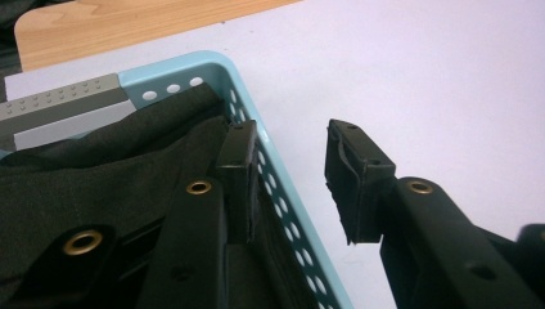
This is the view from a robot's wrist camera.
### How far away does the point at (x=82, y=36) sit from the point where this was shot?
Its depth is about 285 mm.

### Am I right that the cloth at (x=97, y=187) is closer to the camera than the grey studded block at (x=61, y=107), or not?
no

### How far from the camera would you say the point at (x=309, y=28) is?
Estimated at 299 mm.

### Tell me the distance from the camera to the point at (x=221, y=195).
Around 74 mm.

